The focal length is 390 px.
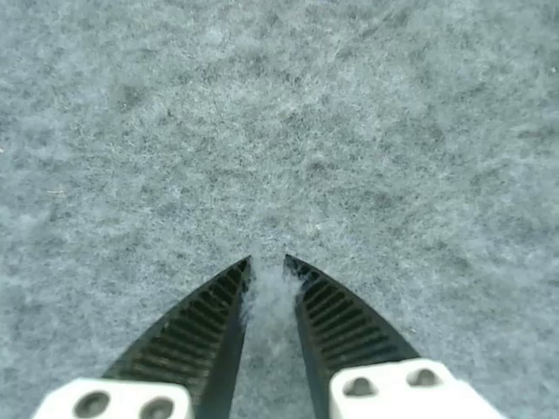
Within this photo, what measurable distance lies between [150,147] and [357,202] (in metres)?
0.075

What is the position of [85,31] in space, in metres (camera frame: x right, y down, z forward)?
(-0.070, -0.064, 0.144)

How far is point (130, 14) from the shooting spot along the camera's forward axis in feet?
0.472

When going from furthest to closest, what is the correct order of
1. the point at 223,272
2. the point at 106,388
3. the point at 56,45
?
the point at 56,45
the point at 223,272
the point at 106,388

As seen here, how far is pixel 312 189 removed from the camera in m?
0.136

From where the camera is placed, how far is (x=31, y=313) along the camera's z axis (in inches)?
5.34

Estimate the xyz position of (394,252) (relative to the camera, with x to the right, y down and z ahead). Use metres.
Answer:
(0.039, 0.015, 0.134)

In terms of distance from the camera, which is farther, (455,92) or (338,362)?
(455,92)

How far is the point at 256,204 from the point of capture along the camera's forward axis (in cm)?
13.7

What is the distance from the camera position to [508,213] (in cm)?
13.4

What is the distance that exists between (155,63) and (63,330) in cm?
9.8

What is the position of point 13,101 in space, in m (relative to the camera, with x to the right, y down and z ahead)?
(-0.096, -0.038, 0.142)

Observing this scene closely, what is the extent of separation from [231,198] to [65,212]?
0.058 meters

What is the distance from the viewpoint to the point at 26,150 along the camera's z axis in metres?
0.141

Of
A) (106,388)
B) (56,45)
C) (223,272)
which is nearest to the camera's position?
(106,388)

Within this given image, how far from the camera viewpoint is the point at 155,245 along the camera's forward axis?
13.6 cm

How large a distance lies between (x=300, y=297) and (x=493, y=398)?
2.89 inches

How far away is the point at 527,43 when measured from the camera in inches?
5.45

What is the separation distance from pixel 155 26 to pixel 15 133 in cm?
6.3

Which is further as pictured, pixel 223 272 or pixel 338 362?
pixel 223 272

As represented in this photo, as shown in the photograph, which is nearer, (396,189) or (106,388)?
(106,388)

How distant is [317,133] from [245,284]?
57 millimetres

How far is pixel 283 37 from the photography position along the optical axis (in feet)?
0.463
